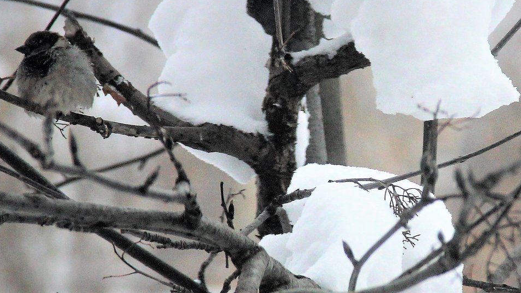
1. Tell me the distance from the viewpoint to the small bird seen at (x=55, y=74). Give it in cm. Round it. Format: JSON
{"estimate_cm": 61}
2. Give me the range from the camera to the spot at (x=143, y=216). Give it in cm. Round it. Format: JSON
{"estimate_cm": 36}
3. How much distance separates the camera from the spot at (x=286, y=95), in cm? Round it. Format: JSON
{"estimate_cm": 54}
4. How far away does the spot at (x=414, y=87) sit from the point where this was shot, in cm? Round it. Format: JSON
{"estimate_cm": 44}
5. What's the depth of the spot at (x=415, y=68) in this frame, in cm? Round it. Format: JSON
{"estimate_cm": 44}
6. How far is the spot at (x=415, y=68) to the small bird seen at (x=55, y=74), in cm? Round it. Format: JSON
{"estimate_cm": 29}
